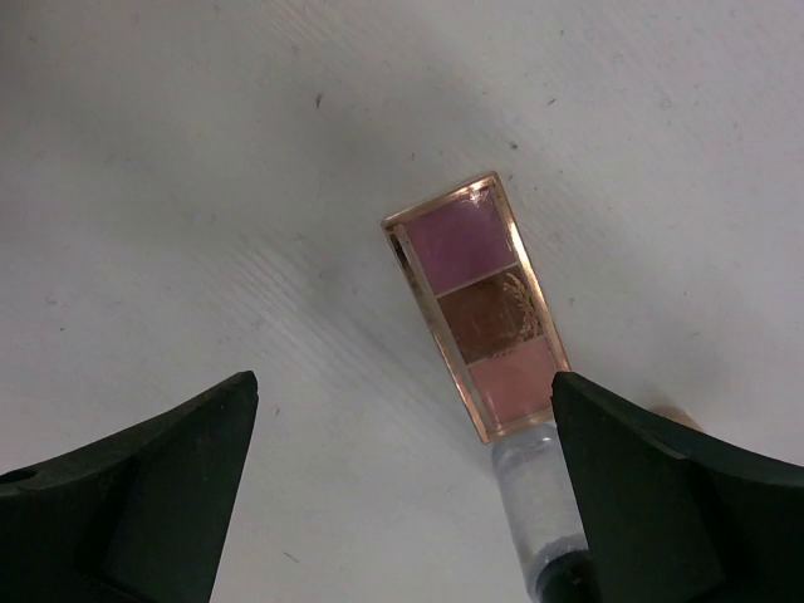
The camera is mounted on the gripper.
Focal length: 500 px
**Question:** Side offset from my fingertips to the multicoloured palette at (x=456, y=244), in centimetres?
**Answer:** 2.1 to the right

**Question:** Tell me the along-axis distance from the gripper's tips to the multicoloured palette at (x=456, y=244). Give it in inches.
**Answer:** 2.5

